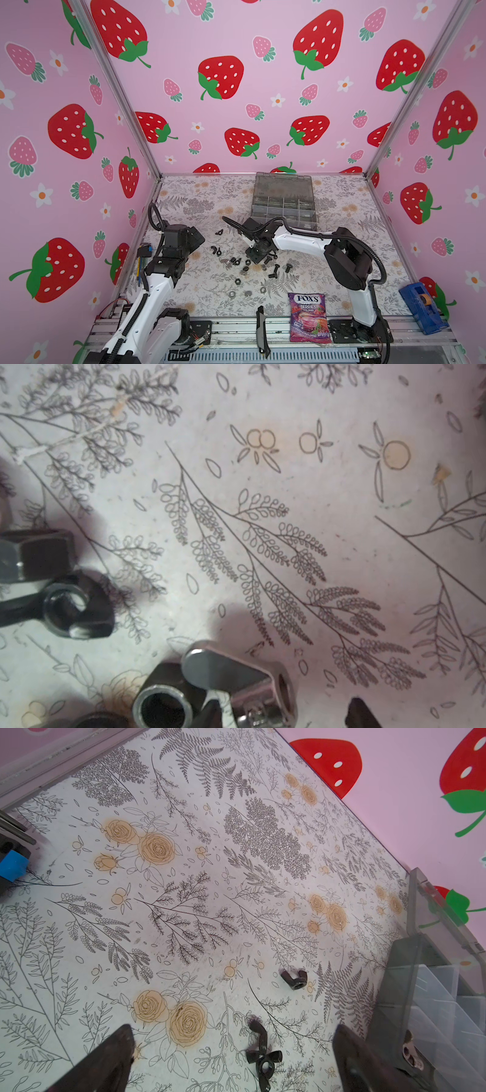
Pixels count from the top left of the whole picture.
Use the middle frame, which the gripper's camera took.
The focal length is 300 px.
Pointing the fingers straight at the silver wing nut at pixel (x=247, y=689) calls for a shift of 1 cm left and 1 cm up.
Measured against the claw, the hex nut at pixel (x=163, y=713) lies left.
